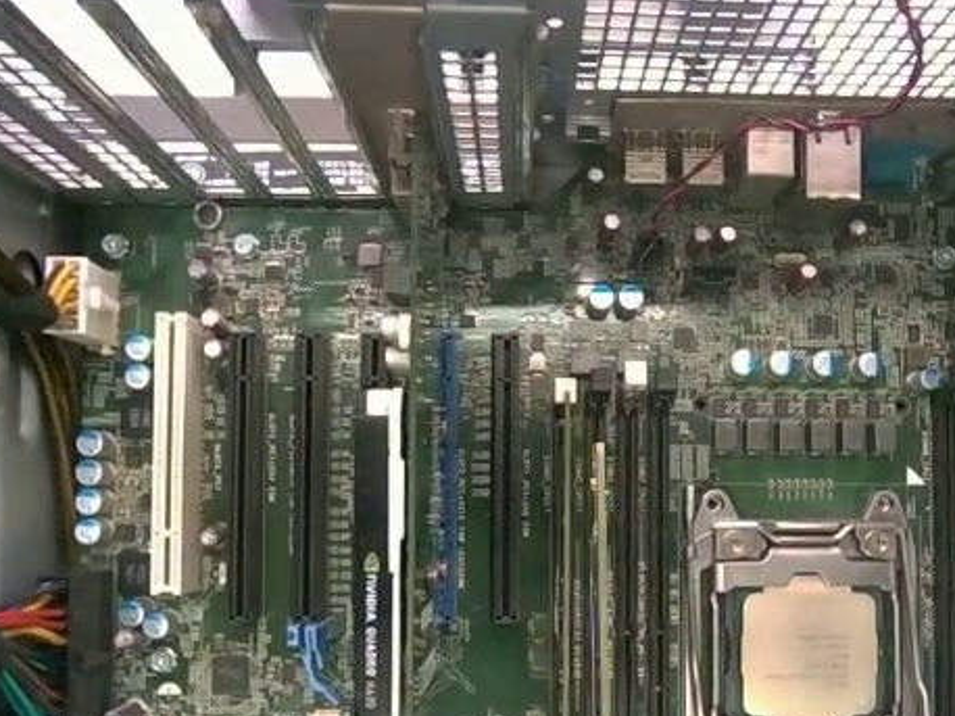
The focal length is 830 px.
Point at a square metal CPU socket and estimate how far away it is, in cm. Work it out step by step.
Position in the image: (801, 629)
Edges: (682, 650), (918, 647)
Size in the image = √((918 − 682)² + (650 − 647)²) = 236 px
True size ≈ 7.6 cm
Distance = focal length × true size ÷ size in the image = 830 × 7.6 ÷ 236 = 26.7 cm
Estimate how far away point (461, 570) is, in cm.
26.5
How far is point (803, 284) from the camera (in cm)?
26.3
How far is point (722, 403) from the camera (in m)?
0.267
